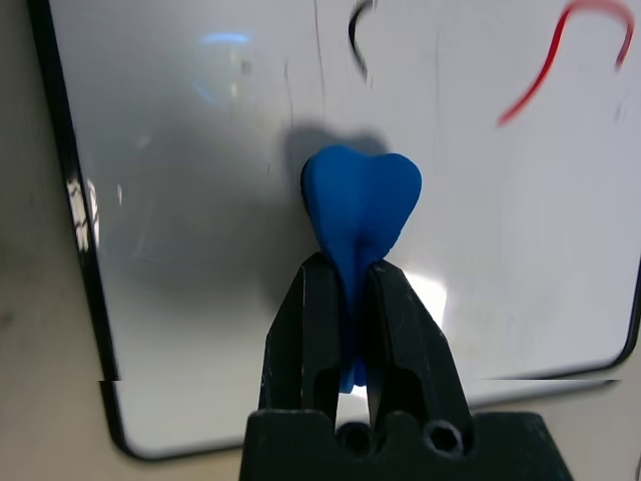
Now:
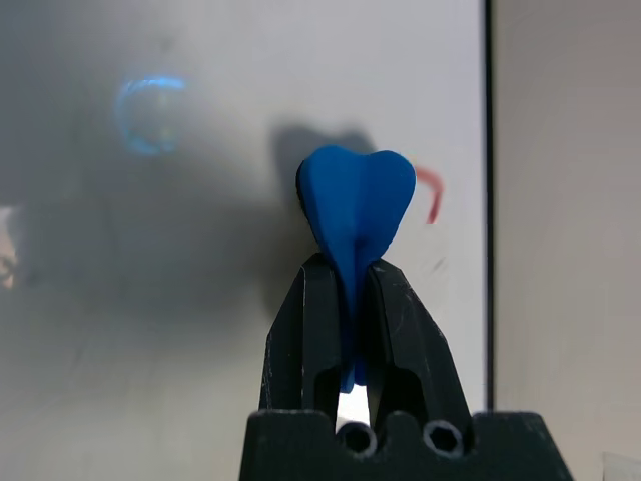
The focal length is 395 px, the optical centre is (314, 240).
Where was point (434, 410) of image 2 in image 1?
on the gripper
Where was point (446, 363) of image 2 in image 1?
on the gripper
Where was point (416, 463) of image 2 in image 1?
on the gripper
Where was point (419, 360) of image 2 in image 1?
on the gripper
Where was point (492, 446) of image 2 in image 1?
on the gripper
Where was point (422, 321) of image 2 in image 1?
on the gripper
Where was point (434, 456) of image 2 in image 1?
on the gripper
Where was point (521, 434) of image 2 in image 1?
on the gripper
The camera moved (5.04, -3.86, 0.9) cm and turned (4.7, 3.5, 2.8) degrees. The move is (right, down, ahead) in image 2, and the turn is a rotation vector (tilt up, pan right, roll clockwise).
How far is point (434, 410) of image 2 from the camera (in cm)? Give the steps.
Same point in image 1: it moves with the camera, so can't triangulate
Estimated depth ~ 7.1 cm
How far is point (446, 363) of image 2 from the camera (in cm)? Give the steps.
Same point in image 1: it moves with the camera, so can't triangulate
Estimated depth ~ 8.2 cm
